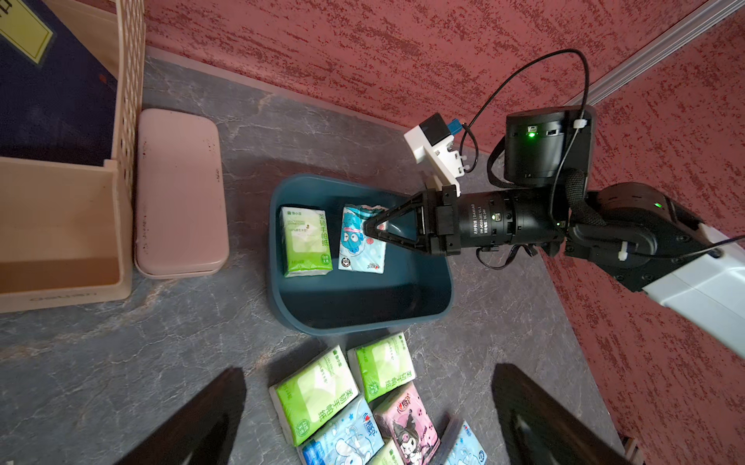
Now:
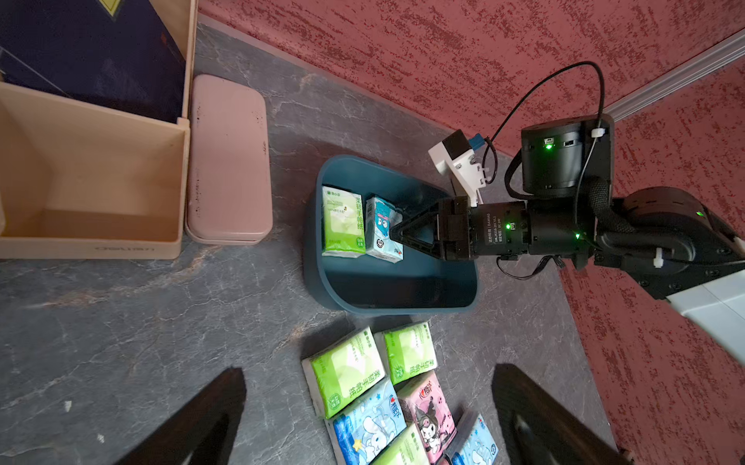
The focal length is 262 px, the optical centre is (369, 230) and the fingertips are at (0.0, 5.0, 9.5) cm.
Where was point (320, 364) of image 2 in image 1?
[285, 390]
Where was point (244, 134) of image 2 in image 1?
[195, 163]
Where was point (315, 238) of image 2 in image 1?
[270, 262]
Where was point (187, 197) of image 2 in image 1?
[134, 235]
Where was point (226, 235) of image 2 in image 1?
[179, 269]
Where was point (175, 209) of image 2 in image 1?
[115, 250]
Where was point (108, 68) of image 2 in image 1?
[34, 115]
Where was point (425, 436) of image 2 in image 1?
[405, 452]
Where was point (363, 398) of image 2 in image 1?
[335, 421]
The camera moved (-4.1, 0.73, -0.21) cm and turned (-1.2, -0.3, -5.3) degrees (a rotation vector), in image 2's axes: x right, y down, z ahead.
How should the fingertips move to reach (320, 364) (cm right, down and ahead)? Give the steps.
In image 1: (285, 390)
Lens distortion: small
Without the rotation = (285, 390) rotated by (1.2, 0.3, 5.3) degrees = (274, 374)
Shift in x = 274 - 320 = -46 px
Pixels from centre = 274 - 369 = -95 px
Depth = (focal length * move right - pixels from centre * move ahead) / shift = (262 * (-4.1) - (-95) * (-0.21)) / (-46) = (-1074.2 - 19.95) / (-46) = -1094.15 / (-46) = 23.8 cm
Right of the camera ≈ -4.4 cm
Down from the camera ≈ 11.3 cm
From the fingertips = (right, down, depth) - fingertips = (-4.4, 11.3, 23.8) - (0.0, 5.0, 9.5) = (-4.4, 6.3, 14.3) cm
Between the fingers? no
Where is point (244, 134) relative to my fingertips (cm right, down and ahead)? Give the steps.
In image 1: (195, 163)
Lens distortion: small
Without the rotation = (195, 163) rotated by (1.2, 0.3, 5.3) degrees = (203, 142)
Shift in x = 203 - 244 = -41 px
Pixels from centre = 203 - 369 = -166 px
Depth = (focal length * move right - pixels from centre * move ahead) / shift = (262 * (-4.1) - (-166) * (-0.21)) / (-41) = (-1074.2 - 34.86) / (-41) = -1109.06 / (-41) = 27.1 cm
Right of the camera ≈ -12.9 cm
Down from the camera ≈ -9.4 cm
From the fingertips = (right, down, depth) - fingertips = (-12.9, -9.4, 27.1) - (0.0, 5.0, 9.5) = (-12.9, -14.4, 17.6) cm
Between the fingers? no
